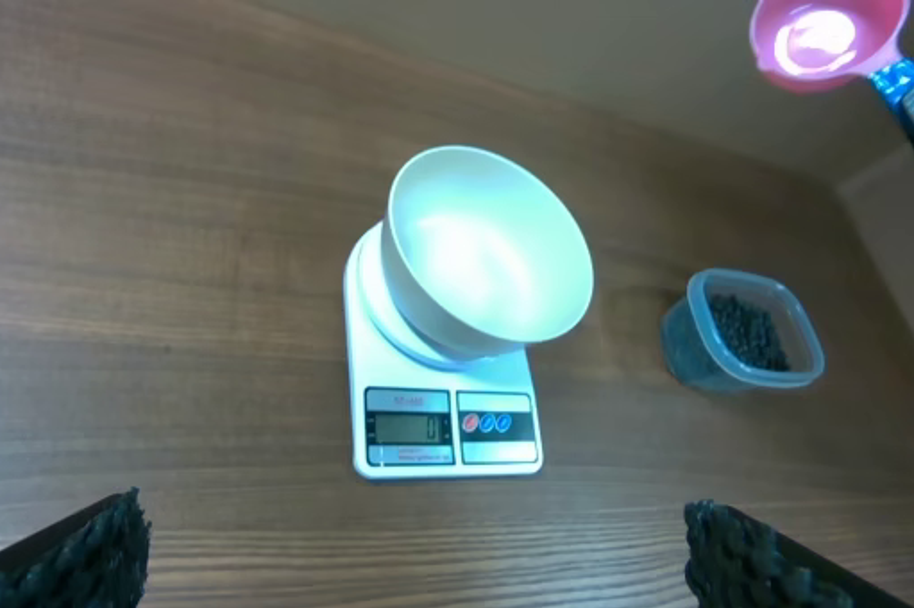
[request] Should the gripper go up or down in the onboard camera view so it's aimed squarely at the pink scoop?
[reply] Up.
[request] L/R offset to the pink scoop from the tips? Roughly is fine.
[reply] Right 23 cm.
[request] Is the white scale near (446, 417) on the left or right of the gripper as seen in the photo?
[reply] Right.
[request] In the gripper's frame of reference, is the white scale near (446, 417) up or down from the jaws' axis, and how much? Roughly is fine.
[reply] Down 18 cm.
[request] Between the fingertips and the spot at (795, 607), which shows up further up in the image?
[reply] The fingertips.
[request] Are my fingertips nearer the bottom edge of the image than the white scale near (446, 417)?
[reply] Yes.
